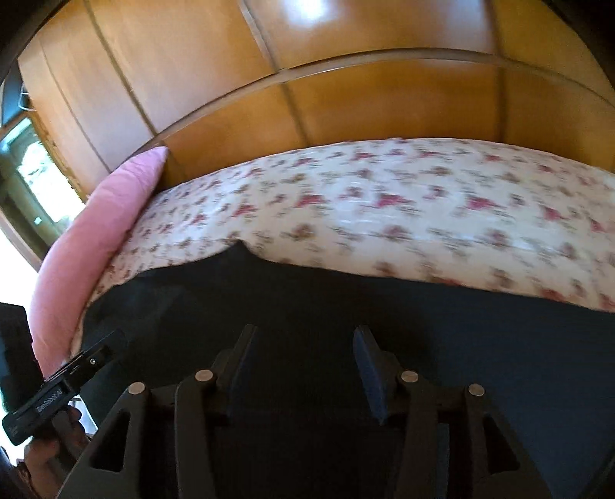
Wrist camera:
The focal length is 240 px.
- Which is the closer of the two, the spot at pixel (158, 269) or the spot at pixel (214, 298)? Return JSON.
- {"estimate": "spot at pixel (214, 298)"}
- Farther one, the spot at pixel (432, 95) or the spot at pixel (163, 218)? Return JSON.
- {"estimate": "spot at pixel (163, 218)"}
- The spot at pixel (338, 92) — depth, in mm? Return JSON.
- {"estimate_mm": 333}
